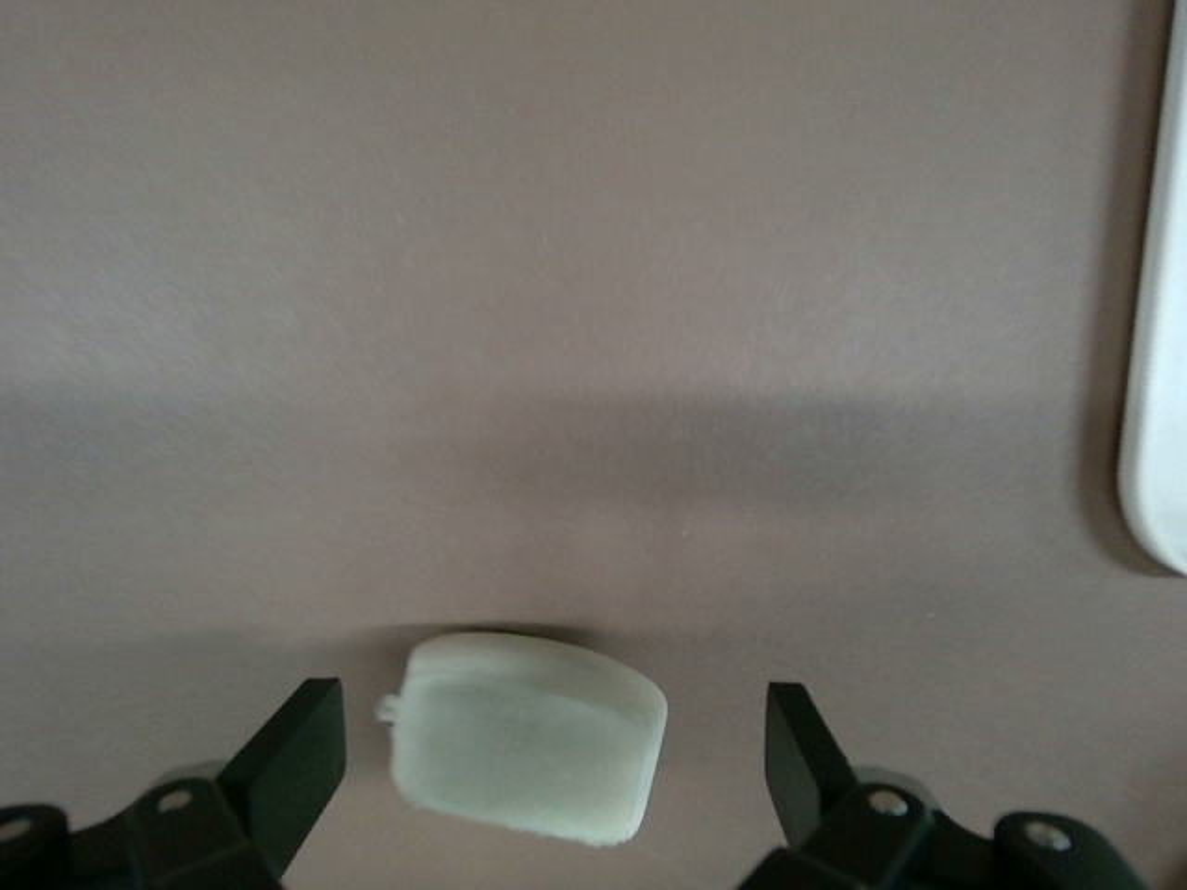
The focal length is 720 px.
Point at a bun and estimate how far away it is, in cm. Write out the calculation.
Pixel: (533, 738)
Edges: (381, 701), (658, 763)
Span in the image = √((658 − 381)² + (763 − 701)²) = 284 px
Actual span ≈ 7.5 cm
Distance = focal length × actual span ÷ span in the image = 720 × 7.5 ÷ 284 = 19.0 cm
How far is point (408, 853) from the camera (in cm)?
19.9
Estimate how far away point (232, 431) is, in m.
0.183
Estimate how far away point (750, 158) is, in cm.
19.7
